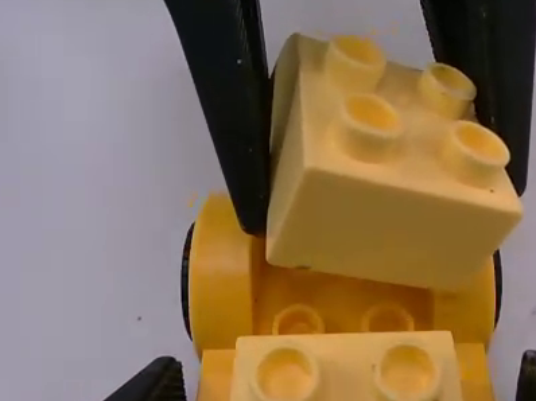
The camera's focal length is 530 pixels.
**Could you tell me whether the paler yellow block at (392, 191) would fit into a gap 6 centimetres wide?**
Yes

**I want to know how far the paler yellow block at (392, 191) is from the camera. Answer in a sentence.**
The distance between the camera and the paler yellow block at (392, 191) comes out to 7.0 centimetres.

